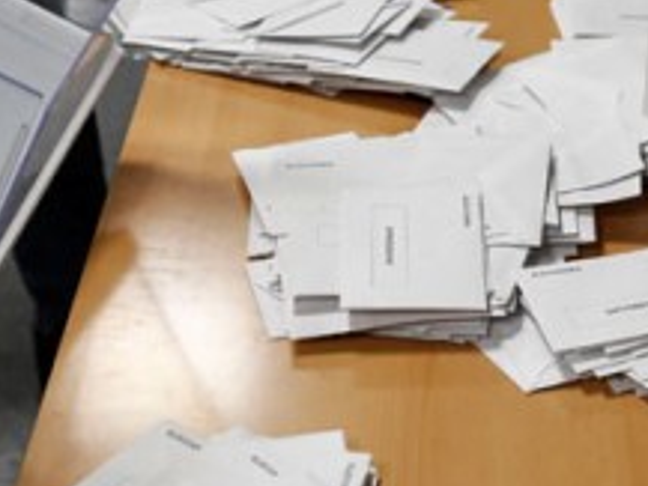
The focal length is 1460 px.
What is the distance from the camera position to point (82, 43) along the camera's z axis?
4.34 feet

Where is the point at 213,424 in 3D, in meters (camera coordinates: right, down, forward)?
(-0.08, 0.14, 1.13)

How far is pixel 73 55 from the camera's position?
4.27 ft

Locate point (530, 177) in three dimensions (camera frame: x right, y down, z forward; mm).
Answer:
(187, -60, 1320)

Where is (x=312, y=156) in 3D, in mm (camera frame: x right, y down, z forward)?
(-10, -82, 1392)

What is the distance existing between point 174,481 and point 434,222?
1.16ft

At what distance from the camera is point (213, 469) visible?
106 cm

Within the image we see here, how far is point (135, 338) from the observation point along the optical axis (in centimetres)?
122

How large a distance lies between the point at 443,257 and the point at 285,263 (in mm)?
135

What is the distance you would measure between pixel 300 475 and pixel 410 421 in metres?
0.12

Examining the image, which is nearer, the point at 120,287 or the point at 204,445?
the point at 204,445

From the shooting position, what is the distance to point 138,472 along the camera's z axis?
3.49ft

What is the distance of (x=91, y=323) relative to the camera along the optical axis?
1236mm

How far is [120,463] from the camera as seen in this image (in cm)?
107

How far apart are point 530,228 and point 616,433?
0.23 metres

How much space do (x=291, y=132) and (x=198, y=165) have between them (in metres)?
0.10

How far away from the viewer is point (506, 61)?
1556 millimetres

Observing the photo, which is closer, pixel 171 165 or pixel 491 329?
pixel 491 329

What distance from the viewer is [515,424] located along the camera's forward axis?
1114mm

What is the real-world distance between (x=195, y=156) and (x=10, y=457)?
877 millimetres
